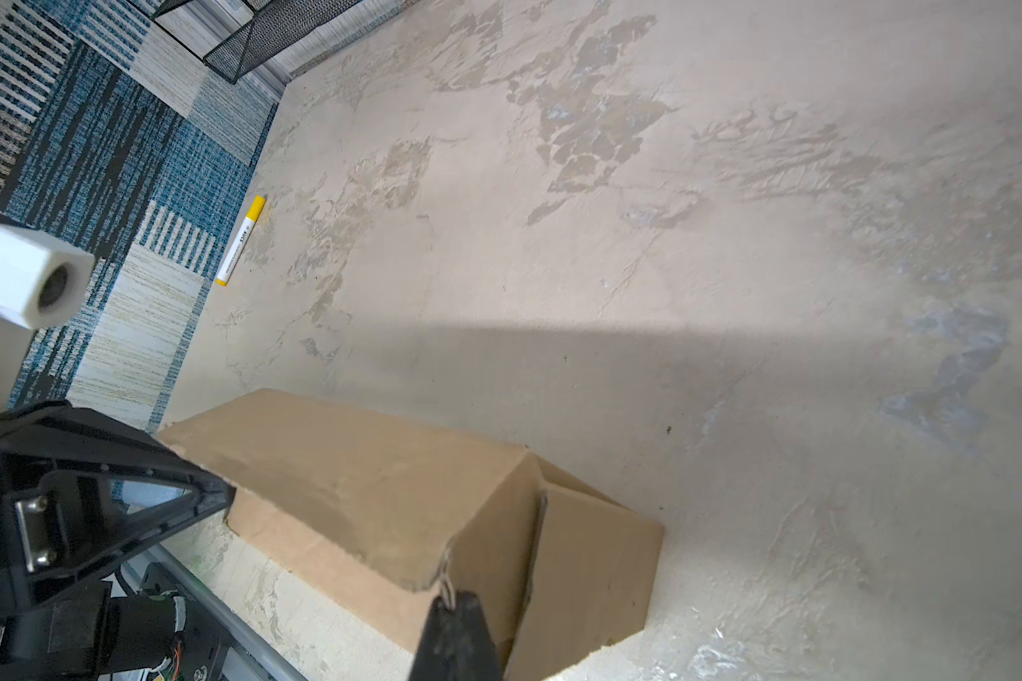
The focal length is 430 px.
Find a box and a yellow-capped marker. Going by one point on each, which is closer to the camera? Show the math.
Box: at (380, 504), depth ~ 11.8 cm
Yellow-capped marker: at (257, 206), depth ~ 65.6 cm
Comparison: 11.8 < 65.6
Answer: box
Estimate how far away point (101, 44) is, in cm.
62.0
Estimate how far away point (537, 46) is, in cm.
40.2
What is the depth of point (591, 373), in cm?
28.0
